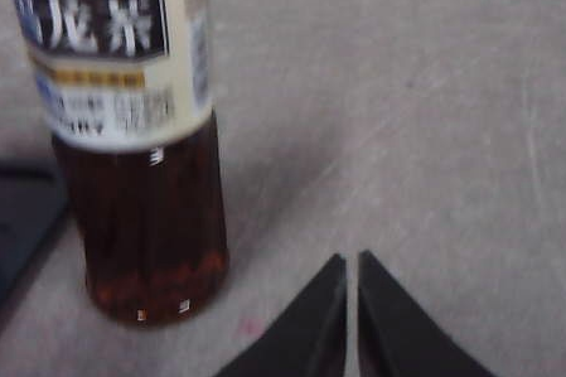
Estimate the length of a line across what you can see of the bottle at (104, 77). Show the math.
Real size ≈ 5.6 cm
Edges: (41, 94), (207, 51)
Apparent size = √((207 - 41)² + (94 - 51)²) = 171 px
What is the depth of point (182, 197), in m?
0.223
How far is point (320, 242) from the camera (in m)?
0.306
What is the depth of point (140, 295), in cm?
24.2
